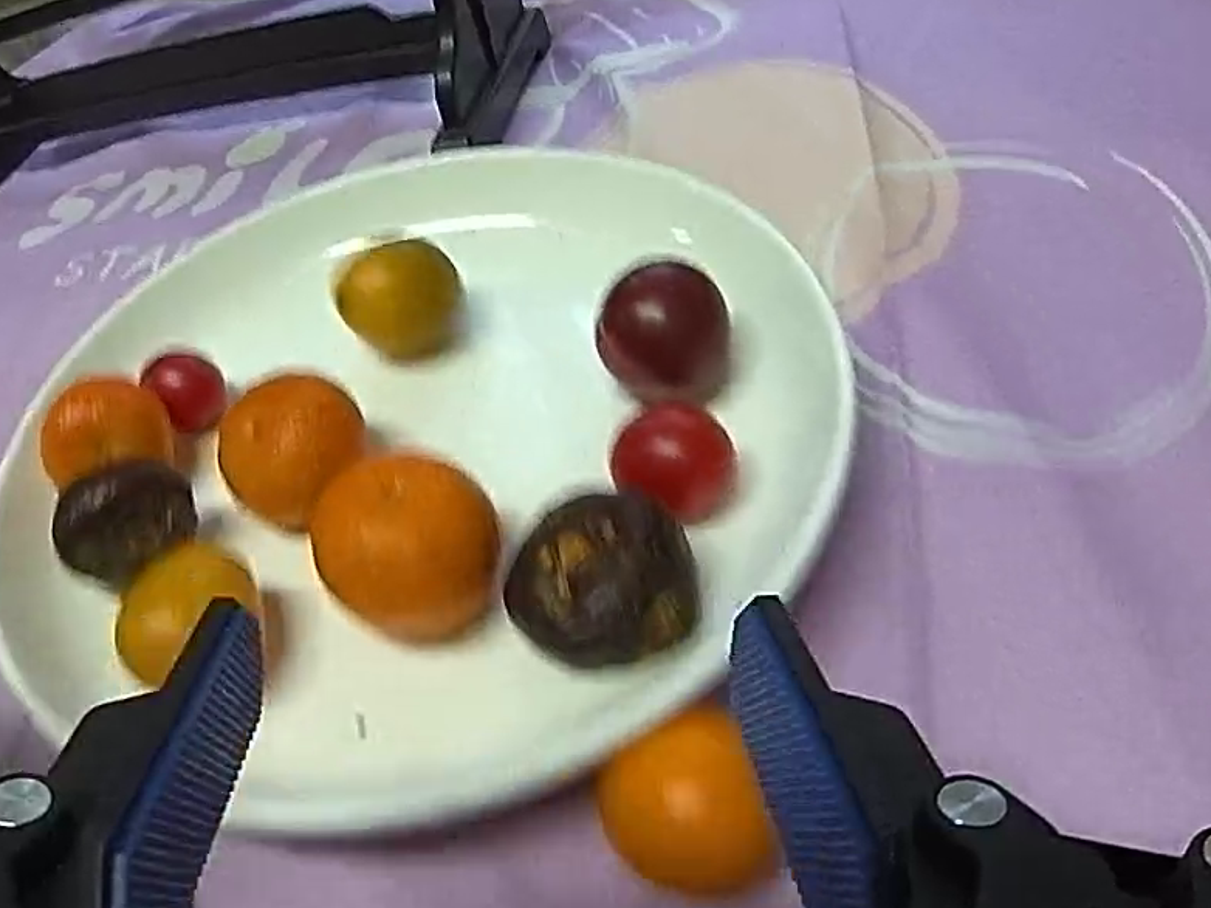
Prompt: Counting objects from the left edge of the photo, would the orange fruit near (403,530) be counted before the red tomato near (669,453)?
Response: yes

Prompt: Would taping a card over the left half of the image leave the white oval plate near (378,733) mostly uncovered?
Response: no

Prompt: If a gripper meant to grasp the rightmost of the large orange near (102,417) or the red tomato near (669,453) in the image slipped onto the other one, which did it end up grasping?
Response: the large orange

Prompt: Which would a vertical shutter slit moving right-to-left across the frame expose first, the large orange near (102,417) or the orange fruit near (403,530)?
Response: the orange fruit

